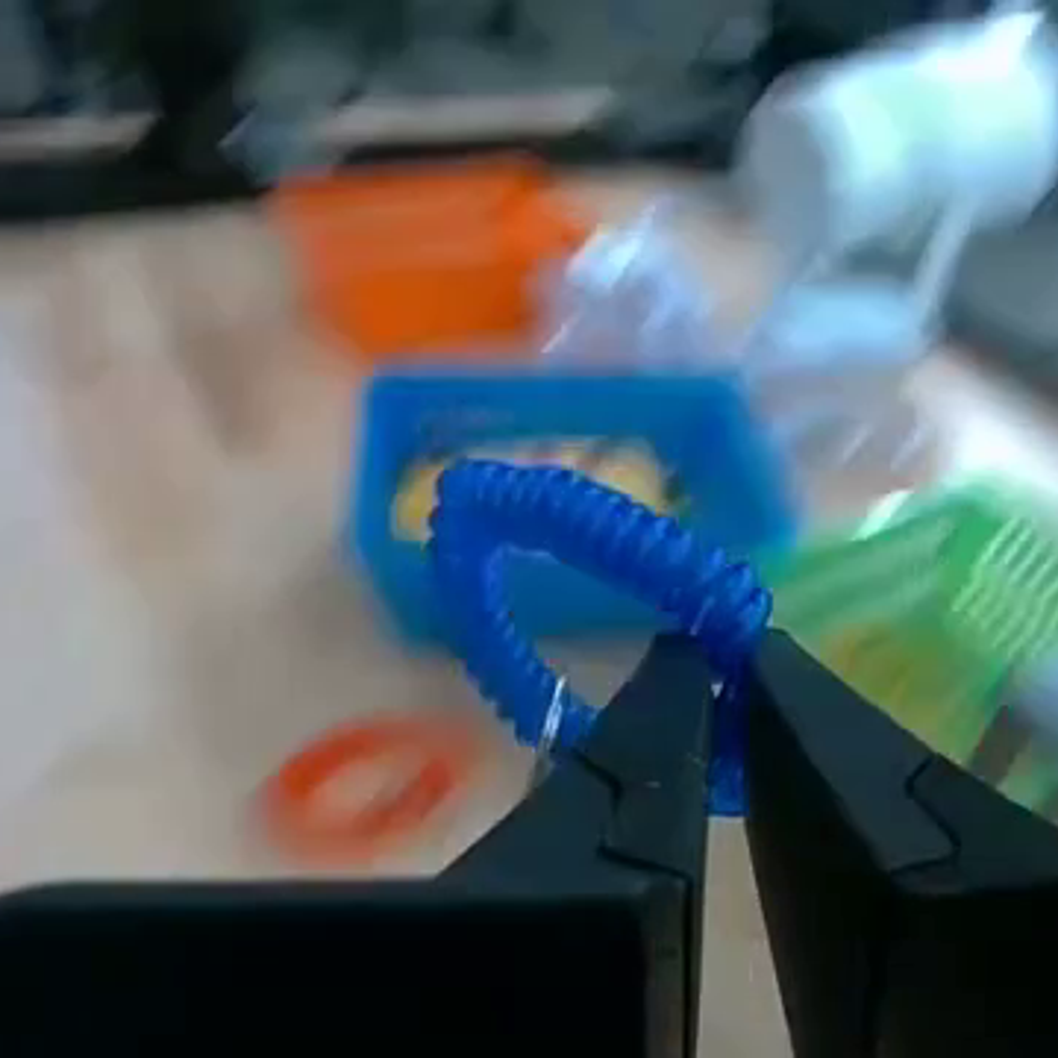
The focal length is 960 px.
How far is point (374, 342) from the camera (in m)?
0.495
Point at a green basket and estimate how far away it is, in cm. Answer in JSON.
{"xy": [959, 589], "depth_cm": 38.8}
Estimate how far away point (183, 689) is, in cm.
31.9
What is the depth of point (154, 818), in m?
0.281
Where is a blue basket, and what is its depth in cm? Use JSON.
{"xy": [430, 412], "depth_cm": 38.7}
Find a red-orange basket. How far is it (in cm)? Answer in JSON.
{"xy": [474, 224], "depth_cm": 59.2}
